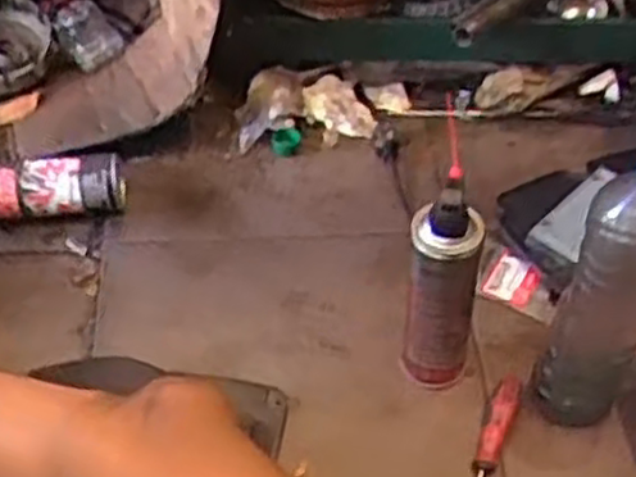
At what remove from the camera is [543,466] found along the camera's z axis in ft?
2.970

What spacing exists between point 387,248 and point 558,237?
0.189 meters

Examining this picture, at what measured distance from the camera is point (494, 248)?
3.569ft

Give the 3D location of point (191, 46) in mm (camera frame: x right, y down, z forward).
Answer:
(-150, -227, 1170)

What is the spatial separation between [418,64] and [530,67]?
13.9cm

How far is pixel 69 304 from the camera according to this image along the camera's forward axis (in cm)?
109.5

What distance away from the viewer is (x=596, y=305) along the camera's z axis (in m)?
0.822

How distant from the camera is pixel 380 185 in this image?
1195 millimetres

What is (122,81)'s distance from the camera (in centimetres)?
124.9

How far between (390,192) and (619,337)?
40.2cm

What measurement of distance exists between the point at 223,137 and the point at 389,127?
20.9cm

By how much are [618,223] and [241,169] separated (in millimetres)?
515

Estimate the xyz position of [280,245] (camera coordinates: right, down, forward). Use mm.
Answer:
(-43, 8, 1110)

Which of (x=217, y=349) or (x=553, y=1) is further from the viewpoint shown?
(x=553, y=1)

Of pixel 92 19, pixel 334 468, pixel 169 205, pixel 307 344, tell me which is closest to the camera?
pixel 334 468

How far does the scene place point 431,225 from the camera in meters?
0.830

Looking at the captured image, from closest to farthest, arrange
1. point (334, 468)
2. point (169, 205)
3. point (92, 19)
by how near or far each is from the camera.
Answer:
point (334, 468) → point (169, 205) → point (92, 19)

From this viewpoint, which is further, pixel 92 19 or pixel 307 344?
pixel 92 19

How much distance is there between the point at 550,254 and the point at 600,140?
0.263 meters

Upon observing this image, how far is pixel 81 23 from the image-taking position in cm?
127.9

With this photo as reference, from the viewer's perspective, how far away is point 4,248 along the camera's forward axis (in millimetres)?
1109

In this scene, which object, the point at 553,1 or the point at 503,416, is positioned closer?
the point at 503,416

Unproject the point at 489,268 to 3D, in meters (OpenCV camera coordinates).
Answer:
(0.190, 0.033, 1.089)
